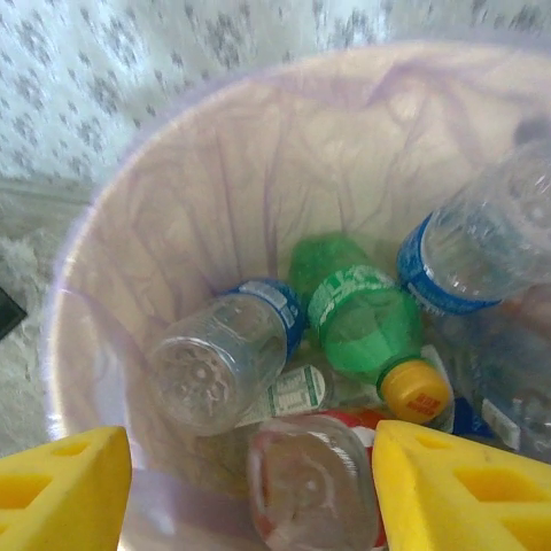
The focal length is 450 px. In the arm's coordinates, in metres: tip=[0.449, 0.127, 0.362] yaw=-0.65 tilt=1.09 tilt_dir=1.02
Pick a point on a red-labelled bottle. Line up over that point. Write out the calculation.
Red-labelled bottle: at (313, 482)
Spot straight below the gripper: (303, 518)
Error right in the image ~ 0.005 m
Error up in the image ~ 0.013 m
Image right, in the arm's axes = (cos(yaw), sin(yaw)) = (cos(-0.65), sin(-0.65)) = (0.796, -0.605)
Image up, in the arm's axes = (-sin(yaw), cos(yaw)) = (0.605, 0.796)
Move = error right * image right + error up * image up = 0.005 * (0.796, -0.605) + 0.013 * (0.605, 0.796) = (0.012, 0.007) m
New position = tip + move = (0.449, 0.127) + (0.012, 0.007) = (0.461, 0.134) m
Distance to move = sqrt(0.012**2 + 0.007**2) = 0.014 m
Lined up to begin with (within 0.02 m)? 0.014 < 0.02, so yes
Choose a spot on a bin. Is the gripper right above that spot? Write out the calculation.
Bin: at (95, 230)
Spot straight below the gripper: (303, 518)
Error right in the image ~ -0.079 m
Error up in the image ~ 0.112 m
Image right, in the arm's axes = (cos(yaw), sin(yaw)) = (cos(-0.65), sin(-0.65)) = (0.796, -0.605)
Image up, in the arm's axes = (-sin(yaw), cos(yaw)) = (0.605, 0.796)
Move = error right * image right + error up * image up = -0.079 * (0.796, -0.605) + 0.112 * (0.605, 0.796) = (0.005, 0.137) m
New position = tip + move = (0.449, 0.127) + (0.005, 0.137) = (0.454, 0.264) m
Distance to move = sqrt(0.005**2 + 0.137**2) = 0.137 m
Lined up (within 0.02 m)? 0.137 >= 0.02, so no
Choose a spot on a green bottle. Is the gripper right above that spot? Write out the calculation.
Green bottle: at (362, 321)
Spot straight below the gripper: (303, 518)
Error right in the image ~ 0.039 m
Error up in the image ~ 0.104 m
Image right, in the arm's axes = (cos(yaw), sin(yaw)) = (cos(-0.65), sin(-0.65)) = (0.796, -0.605)
Image up, in the arm's axes = (-sin(yaw), cos(yaw)) = (0.605, 0.796)
Move = error right * image right + error up * image up = 0.039 * (0.796, -0.605) + 0.104 * (0.605, 0.796) = (0.094, 0.059) m
New position = tip + move = (0.449, 0.127) + (0.094, 0.059) = (0.543, 0.186) m
Distance to move = sqrt(0.094**2 + 0.059**2) = 0.111 m
Lined up (within 0.02 m)? 0.111 >= 0.02, so no
